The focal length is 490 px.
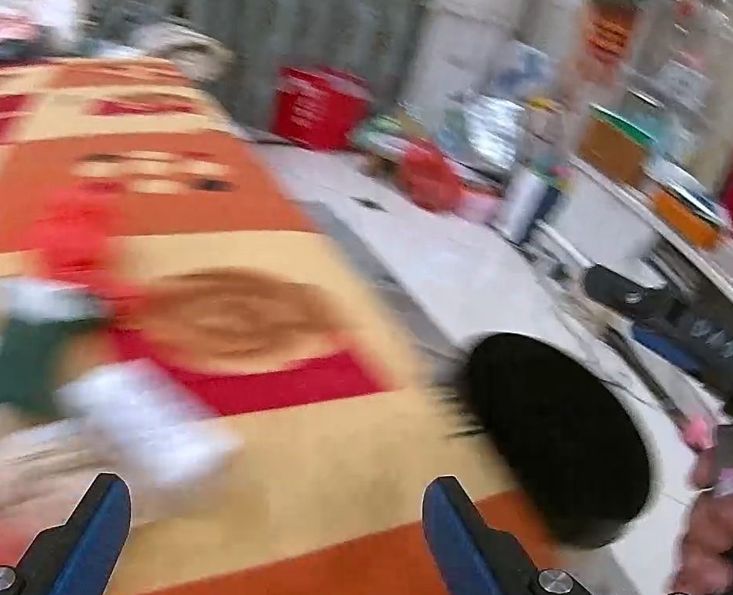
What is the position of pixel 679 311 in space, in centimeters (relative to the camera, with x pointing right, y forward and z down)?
(13.6, 17.8, 0.1)

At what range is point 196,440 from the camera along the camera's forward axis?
186 millimetres

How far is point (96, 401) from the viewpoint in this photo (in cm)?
18.5

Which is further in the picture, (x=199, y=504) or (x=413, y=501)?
(x=413, y=501)

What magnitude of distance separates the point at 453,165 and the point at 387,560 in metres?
1.988

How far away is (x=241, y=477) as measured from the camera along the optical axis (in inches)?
8.36

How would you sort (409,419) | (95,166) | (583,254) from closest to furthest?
1. (409,419)
2. (95,166)
3. (583,254)

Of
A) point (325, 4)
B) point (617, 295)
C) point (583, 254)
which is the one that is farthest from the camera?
point (325, 4)

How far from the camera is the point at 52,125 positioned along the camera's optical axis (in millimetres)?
497

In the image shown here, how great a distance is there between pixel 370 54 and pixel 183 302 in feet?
7.775

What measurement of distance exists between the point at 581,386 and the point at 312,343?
273 millimetres

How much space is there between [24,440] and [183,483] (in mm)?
70

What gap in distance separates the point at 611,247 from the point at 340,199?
1.021 metres

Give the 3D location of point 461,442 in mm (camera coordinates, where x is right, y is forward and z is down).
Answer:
(59, 279, 85)

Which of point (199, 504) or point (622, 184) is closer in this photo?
point (199, 504)

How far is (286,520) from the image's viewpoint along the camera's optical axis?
20.2cm

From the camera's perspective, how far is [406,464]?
252mm

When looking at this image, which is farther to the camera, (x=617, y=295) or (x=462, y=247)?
(x=462, y=247)

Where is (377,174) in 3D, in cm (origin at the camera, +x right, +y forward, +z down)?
(6.0, 210.0, -54.1)

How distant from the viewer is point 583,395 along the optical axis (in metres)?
0.424

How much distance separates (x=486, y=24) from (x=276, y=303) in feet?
7.518

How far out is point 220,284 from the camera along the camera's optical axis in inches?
12.92

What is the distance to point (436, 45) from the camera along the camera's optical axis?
217.6 centimetres
